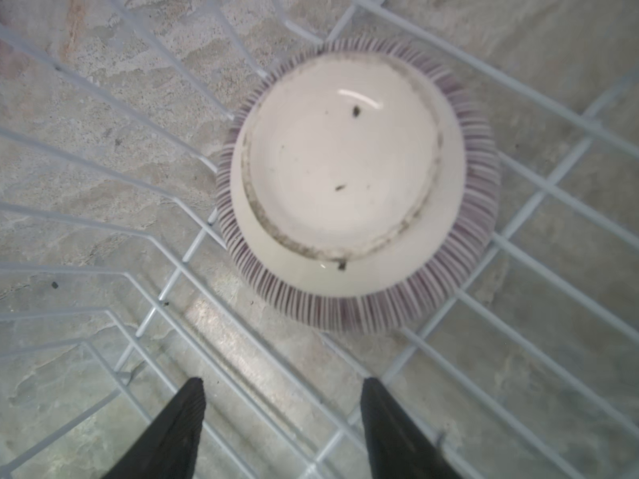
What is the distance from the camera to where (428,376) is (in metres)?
0.145

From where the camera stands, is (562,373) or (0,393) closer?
(562,373)

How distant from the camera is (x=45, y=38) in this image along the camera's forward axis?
0.580 feet

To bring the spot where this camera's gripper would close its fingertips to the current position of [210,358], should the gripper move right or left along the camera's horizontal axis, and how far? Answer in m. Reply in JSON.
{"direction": "left", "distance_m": 0.053}

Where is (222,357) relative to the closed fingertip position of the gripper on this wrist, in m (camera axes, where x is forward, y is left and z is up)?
(0.065, 0.045, -0.018)

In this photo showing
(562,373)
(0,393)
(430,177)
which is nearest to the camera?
(430,177)

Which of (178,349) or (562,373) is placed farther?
(178,349)

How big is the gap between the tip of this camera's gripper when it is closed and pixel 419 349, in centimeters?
8.3

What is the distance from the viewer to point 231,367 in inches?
6.20

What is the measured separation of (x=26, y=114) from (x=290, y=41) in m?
0.212

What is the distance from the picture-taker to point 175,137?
16.1cm

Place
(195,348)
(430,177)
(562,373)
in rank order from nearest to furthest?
(430,177) → (562,373) → (195,348)

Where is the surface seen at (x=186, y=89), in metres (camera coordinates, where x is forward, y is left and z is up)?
(0.163, 0.086, 0.091)

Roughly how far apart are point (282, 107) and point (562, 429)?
0.584 ft

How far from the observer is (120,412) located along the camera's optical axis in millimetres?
166

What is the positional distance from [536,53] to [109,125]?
0.249 meters

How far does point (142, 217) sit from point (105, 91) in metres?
0.090

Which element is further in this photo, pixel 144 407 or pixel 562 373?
pixel 144 407

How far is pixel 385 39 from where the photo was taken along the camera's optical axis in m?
0.149

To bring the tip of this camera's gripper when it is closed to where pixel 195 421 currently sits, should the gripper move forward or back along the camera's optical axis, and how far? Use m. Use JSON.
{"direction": "back", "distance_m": 0.025}

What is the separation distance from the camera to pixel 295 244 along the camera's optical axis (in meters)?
0.074

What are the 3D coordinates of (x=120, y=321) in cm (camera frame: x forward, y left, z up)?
(16.7, 13.6, -5.3)

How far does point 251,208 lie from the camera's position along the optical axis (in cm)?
7.8

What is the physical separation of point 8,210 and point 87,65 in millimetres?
123

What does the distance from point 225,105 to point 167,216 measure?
0.075m

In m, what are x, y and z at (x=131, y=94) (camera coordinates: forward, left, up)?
(0.168, 0.129, 0.093)

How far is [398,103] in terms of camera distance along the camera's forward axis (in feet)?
0.234
